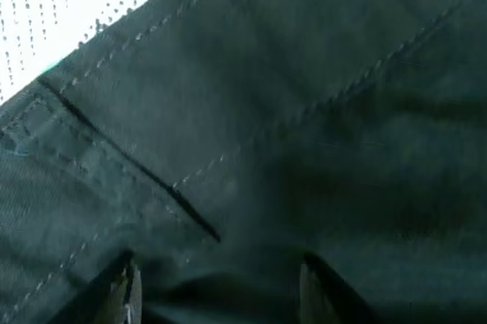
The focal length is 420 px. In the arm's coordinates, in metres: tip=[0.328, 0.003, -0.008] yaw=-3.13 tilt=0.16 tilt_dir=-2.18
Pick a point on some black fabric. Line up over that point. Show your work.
Black fabric: at (351, 105)
Going straight down, the gripper lands at: (216, 259)
Offset right in the image ~ 0.029 m
Offset up in the image ~ 0.038 m
Image right, in the arm's axes = (cos(yaw), sin(yaw)) = (cos(-3.13), sin(-3.13)) = (-1.000, -0.012)
Image up, in the arm's axes = (-sin(yaw), cos(yaw)) = (0.012, -1.000)
Move = offset right * image right + offset up * image up = 0.029 * (-1.000, -0.012) + 0.038 * (0.012, -1.000) = (-0.029, -0.038) m
New position = tip + move = (0.328, 0.003) + (-0.029, -0.038) = (0.299, -0.035) m
Distance to move = sqrt((-0.029)**2 + (-0.038)**2) = 0.048 m
Lined up before the move (within 0.02 m)? 0.048 >= 0.02, so no
